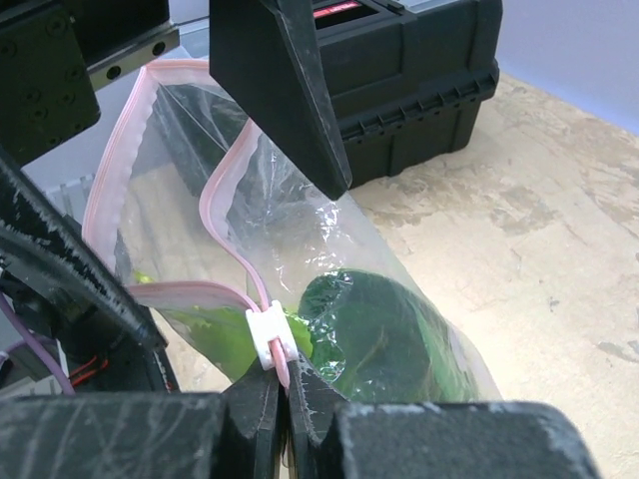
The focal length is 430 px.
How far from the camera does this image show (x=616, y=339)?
1.405 ft

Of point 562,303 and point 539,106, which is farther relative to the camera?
point 539,106

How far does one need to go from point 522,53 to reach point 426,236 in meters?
0.469

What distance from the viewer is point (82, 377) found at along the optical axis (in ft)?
1.324

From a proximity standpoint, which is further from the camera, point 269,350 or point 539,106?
point 539,106

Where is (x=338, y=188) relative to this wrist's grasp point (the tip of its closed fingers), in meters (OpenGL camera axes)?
(0.019, 0.056, -0.007)

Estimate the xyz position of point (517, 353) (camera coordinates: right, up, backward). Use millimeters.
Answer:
(187, -108, -421)

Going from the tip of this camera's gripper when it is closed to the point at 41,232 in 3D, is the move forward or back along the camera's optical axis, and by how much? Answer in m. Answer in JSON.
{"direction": "back", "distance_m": 0.051}

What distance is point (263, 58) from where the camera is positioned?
0.137 meters

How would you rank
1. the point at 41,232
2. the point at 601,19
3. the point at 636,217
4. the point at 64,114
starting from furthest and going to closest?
1. the point at 601,19
2. the point at 636,217
3. the point at 64,114
4. the point at 41,232

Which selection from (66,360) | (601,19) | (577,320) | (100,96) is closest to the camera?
(66,360)

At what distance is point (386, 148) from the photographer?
1.838 ft

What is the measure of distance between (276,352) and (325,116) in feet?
0.251

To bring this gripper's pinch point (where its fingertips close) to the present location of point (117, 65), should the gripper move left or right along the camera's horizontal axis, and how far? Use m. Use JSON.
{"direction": "left", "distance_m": 0.057}

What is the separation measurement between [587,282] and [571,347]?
0.088 m

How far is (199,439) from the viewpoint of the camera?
0.031 meters

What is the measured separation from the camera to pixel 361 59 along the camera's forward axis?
18.12 inches

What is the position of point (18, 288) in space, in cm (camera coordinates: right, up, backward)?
(-24.0, -3.9, -32.6)

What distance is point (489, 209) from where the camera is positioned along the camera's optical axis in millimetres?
559

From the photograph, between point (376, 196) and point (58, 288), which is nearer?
point (58, 288)

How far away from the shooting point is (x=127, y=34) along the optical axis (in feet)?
0.482

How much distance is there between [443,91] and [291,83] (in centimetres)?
44.2

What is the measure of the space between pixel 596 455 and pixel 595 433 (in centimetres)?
1.9

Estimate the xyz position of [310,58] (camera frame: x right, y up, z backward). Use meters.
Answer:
(-0.003, 0.055, -0.133)

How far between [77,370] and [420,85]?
0.484m

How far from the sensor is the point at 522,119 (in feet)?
2.278

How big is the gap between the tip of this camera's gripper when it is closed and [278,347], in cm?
3.8
